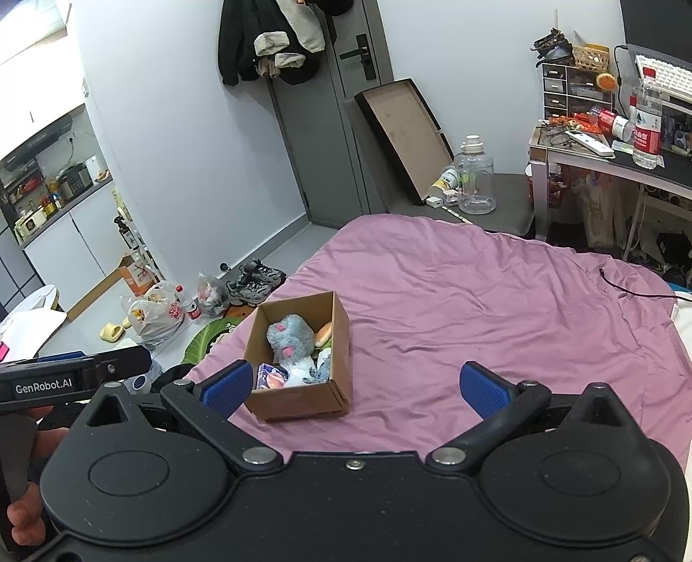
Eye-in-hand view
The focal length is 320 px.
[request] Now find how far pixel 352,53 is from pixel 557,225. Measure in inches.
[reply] 41.9
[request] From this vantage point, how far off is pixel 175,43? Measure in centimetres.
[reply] 100.5
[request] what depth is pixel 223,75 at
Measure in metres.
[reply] 1.242
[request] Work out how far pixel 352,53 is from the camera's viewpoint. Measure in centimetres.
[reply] 109.7
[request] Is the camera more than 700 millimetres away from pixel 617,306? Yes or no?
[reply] No
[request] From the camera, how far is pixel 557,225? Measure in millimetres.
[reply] 996
